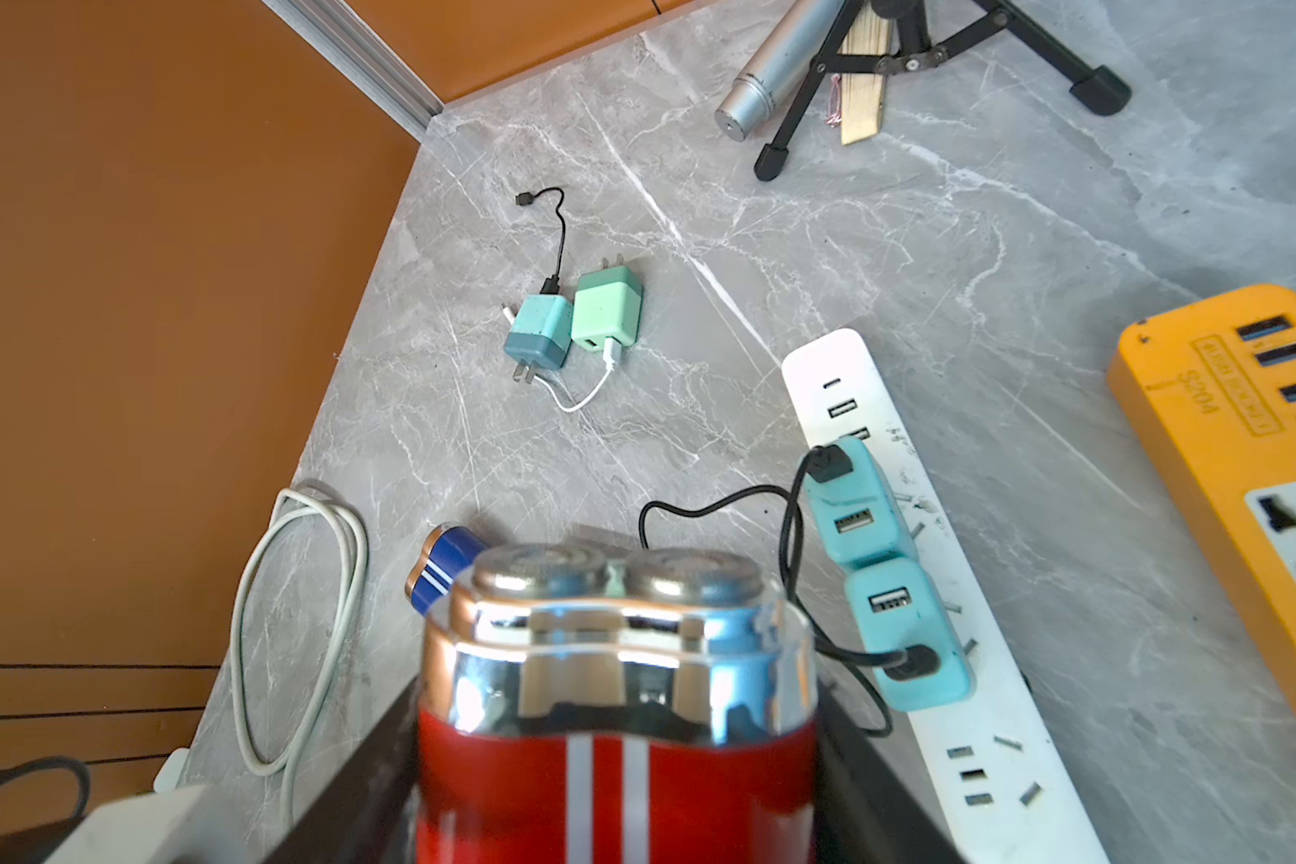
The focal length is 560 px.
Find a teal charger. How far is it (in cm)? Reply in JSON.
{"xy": [892, 596], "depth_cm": 18.1}
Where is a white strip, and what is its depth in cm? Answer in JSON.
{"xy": [633, 761], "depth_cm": 6.3}
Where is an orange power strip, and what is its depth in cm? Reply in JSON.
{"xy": [1239, 366], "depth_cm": 18.5}
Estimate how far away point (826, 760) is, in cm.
7.0
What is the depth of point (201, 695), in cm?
53.8
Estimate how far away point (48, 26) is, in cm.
44.5
